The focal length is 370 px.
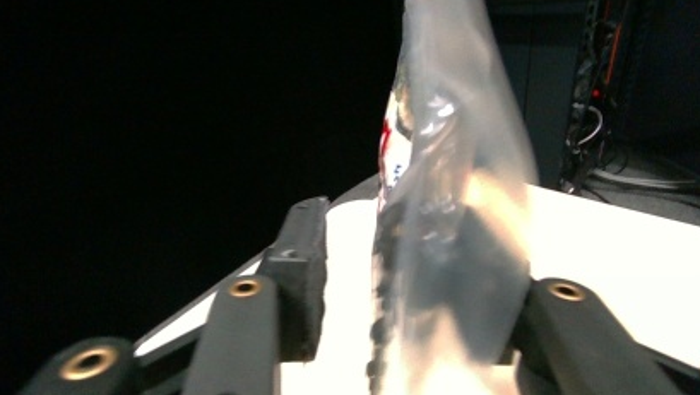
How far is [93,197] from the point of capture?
67.7 centimetres

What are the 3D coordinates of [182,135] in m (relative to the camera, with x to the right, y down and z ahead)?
(-0.347, -0.127, 0.763)

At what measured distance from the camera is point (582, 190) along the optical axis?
1.459m

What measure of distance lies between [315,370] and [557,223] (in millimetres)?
245

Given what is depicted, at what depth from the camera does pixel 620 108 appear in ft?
4.683

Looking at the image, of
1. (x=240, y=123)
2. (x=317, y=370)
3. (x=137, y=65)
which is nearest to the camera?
(x=317, y=370)

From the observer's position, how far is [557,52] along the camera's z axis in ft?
3.371

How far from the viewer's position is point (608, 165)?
1492 millimetres

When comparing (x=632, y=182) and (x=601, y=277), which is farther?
(x=632, y=182)

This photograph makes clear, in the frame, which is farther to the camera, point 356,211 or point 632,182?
point 632,182

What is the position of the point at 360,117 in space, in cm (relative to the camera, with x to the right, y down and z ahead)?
(3.0, -23.6, 109.8)

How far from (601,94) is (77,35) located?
1620 millimetres

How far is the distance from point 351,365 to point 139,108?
66.1 centimetres

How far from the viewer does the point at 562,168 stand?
47.73 inches

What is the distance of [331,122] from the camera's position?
40.68 inches

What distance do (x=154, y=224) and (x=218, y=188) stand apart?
6.03 inches

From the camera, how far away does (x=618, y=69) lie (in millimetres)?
1397

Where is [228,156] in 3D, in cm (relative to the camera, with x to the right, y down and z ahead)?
(-27.8, -9.4, 84.7)

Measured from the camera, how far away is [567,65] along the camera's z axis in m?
1.033

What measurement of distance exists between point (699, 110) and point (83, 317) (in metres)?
1.770

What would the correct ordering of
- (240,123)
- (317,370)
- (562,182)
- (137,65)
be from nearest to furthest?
1. (317,370)
2. (137,65)
3. (240,123)
4. (562,182)

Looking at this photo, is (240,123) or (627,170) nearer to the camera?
(240,123)

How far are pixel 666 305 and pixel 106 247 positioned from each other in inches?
32.51
